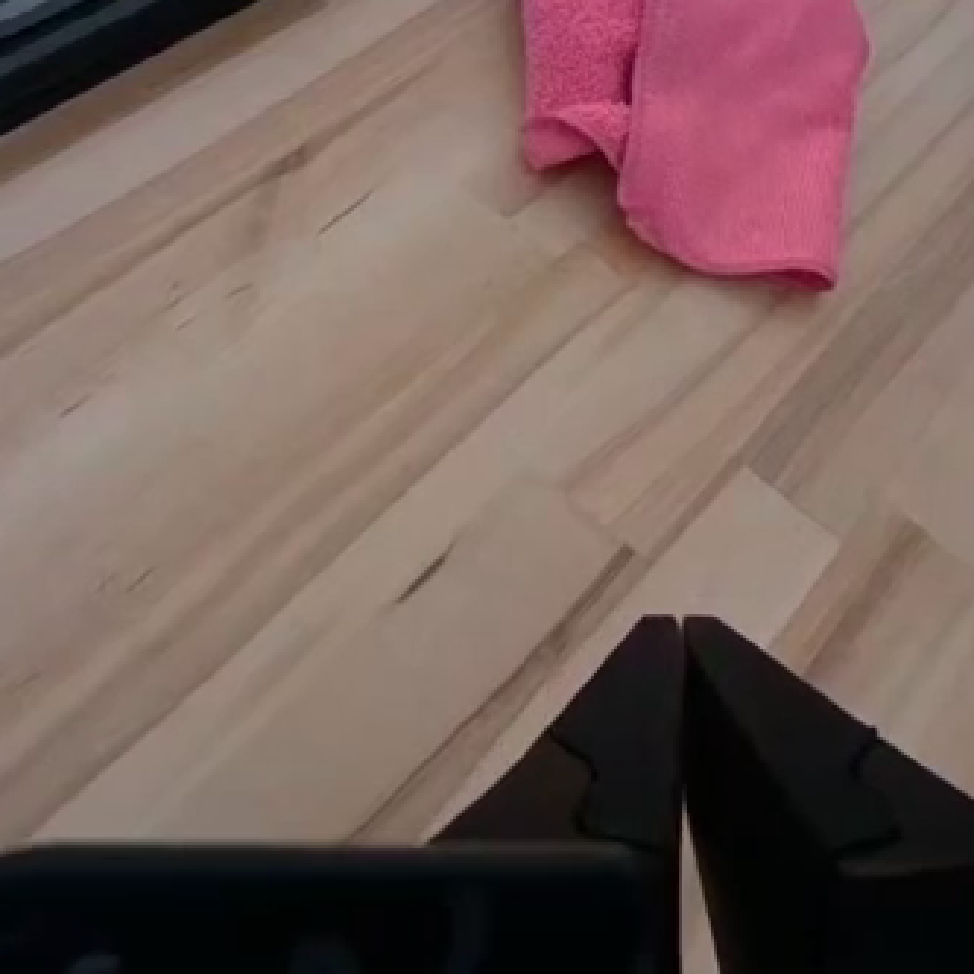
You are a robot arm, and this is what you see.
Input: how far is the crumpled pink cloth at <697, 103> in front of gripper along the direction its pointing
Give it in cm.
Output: 28 centimetres
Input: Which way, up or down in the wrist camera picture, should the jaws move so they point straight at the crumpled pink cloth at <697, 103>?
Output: up
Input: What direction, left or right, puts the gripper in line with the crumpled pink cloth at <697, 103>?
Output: right
